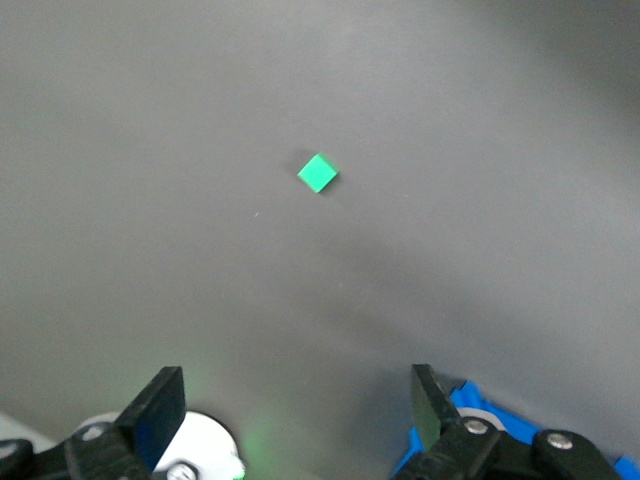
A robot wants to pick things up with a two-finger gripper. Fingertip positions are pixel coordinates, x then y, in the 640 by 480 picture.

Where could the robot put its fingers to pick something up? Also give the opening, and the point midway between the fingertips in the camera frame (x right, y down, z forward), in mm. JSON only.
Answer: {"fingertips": [[305, 156], [334, 186]], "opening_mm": 56, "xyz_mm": [-4, -98, 518]}

